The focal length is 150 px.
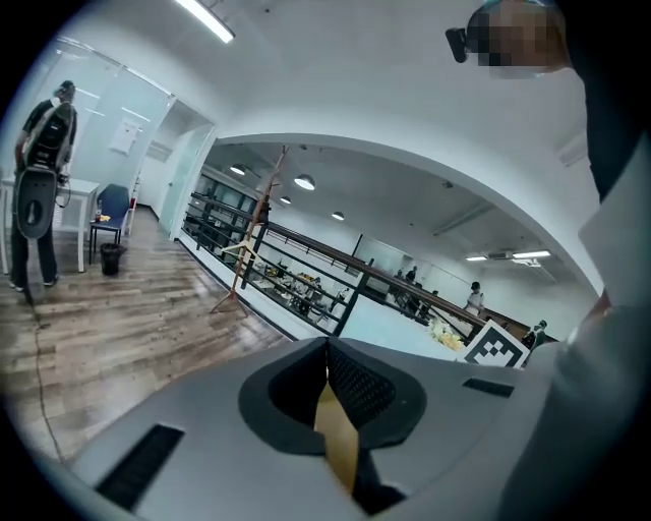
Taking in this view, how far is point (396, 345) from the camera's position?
0.58 metres

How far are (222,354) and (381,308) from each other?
1.23 meters

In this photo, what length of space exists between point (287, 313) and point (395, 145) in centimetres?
206.1

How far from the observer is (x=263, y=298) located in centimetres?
180.9

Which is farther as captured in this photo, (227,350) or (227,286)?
(227,286)

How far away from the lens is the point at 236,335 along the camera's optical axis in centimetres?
116.3

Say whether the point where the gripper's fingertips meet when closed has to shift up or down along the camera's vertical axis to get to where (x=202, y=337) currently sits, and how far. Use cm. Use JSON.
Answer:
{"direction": "down", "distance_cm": 53.9}

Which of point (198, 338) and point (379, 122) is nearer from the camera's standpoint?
point (198, 338)

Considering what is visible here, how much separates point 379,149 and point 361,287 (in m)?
1.39

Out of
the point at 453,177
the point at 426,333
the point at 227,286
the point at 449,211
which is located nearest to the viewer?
the point at 426,333

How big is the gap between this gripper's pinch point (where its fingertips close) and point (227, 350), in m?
1.30

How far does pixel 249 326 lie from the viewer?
1.35m

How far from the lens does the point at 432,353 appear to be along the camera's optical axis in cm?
61.0

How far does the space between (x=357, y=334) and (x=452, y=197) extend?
4548 millimetres

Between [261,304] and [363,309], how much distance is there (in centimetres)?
126.7

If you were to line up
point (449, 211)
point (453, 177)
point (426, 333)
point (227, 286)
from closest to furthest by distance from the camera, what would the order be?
1. point (426, 333)
2. point (453, 177)
3. point (227, 286)
4. point (449, 211)

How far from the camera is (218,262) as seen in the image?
2089 mm

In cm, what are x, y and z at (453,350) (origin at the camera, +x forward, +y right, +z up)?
(72.8, 82.2, -56.6)

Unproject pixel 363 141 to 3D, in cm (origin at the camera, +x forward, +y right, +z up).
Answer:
(130.1, 40.0, 121.6)

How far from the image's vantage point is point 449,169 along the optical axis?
1.06 meters

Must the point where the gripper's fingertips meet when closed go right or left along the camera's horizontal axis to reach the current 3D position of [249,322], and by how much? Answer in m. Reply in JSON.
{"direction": "left", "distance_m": 0.756}

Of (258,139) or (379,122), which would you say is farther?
(258,139)

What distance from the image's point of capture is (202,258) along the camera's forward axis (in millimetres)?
2027

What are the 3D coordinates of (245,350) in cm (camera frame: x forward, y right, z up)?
(105.9, -62.8, -71.2)

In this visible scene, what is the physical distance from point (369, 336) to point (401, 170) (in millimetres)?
4101

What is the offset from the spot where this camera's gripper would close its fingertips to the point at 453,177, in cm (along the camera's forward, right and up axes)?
(100.5, 123.6, 86.9)

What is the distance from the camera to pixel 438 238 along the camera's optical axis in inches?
215.26
